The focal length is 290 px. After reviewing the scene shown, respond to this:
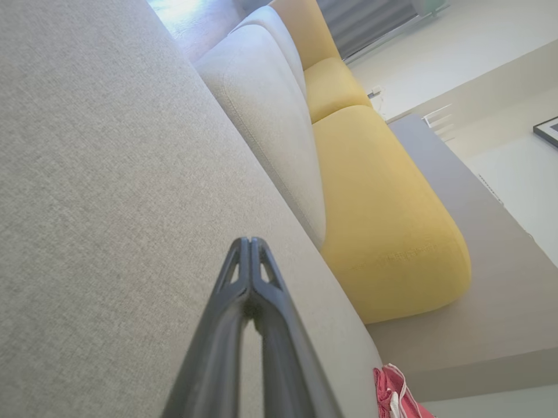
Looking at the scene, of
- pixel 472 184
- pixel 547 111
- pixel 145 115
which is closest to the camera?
pixel 145 115

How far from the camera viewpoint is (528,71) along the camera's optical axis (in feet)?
5.789

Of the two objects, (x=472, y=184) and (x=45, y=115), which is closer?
(x=45, y=115)

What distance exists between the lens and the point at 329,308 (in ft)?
1.500

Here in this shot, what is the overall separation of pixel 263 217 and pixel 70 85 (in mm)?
244

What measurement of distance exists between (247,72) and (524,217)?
1323mm

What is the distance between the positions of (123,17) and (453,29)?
3.064 m

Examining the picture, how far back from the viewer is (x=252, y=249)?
94 mm

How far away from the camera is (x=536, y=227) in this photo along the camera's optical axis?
1240mm

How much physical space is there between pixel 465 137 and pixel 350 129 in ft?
3.053

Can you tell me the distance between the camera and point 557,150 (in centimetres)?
147.6

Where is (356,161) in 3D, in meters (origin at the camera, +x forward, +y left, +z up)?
(1.194, -0.309, 0.193)

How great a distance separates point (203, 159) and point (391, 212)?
0.735 m

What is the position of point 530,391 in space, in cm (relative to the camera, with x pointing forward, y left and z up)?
(86.3, -75.9, -55.0)

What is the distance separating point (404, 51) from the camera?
272.3cm

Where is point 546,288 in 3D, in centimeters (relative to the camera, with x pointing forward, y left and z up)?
(82.2, -73.8, -22.2)

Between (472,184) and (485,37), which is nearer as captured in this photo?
(472,184)

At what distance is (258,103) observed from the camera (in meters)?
0.684

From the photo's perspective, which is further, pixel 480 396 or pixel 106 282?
pixel 480 396

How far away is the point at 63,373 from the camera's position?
11.8 centimetres

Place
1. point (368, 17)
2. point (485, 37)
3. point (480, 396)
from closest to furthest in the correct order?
point (480, 396), point (485, 37), point (368, 17)

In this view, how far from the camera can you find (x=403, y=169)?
3.453ft

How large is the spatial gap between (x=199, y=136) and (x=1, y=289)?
0.231 metres
